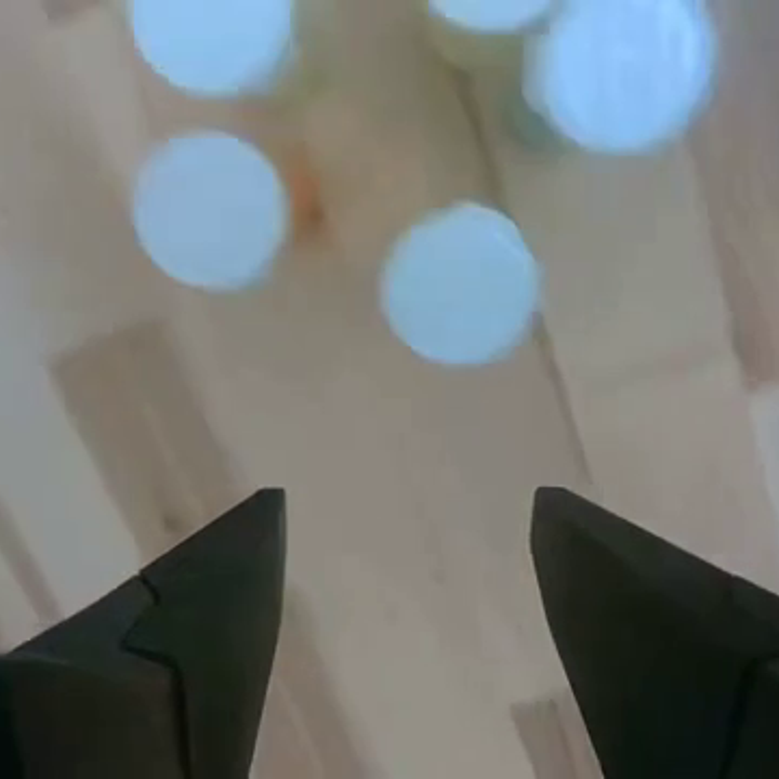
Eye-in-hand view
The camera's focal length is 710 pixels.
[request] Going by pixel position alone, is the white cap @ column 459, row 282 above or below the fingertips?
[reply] Above.
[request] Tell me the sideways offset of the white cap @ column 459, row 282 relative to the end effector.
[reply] 0.008m to the right.
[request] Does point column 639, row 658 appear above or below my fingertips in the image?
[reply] Below.
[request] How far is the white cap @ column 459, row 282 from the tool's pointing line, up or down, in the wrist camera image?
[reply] 0.032m up.
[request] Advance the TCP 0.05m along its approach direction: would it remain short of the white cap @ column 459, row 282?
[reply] No.
